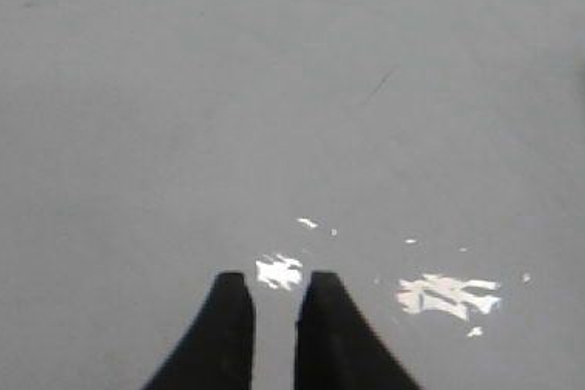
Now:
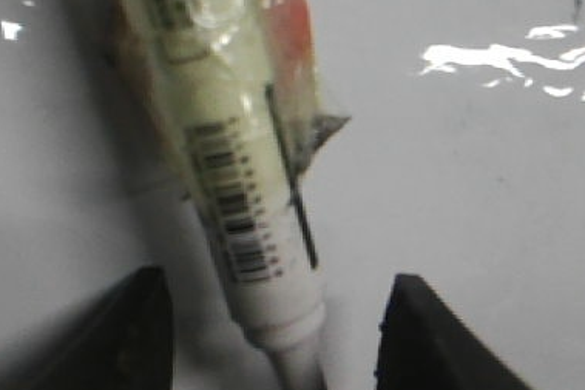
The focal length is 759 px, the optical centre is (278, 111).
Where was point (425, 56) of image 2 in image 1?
out of view
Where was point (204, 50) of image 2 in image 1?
out of view
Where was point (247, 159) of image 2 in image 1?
out of view
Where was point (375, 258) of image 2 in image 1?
out of view
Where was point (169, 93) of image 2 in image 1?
out of view
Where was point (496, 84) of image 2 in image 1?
out of view
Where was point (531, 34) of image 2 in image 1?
out of view
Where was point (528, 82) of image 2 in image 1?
out of view
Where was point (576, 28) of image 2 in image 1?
out of view
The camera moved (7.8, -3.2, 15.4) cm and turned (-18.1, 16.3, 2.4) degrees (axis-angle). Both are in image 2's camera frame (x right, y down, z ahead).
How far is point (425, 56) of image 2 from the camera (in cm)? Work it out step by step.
In image 1: out of view, so can't triangulate
Depth ≈ 13.6 cm
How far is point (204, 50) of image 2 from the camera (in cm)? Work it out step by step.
In image 1: out of view, so can't triangulate
Depth ≈ 9.4 cm
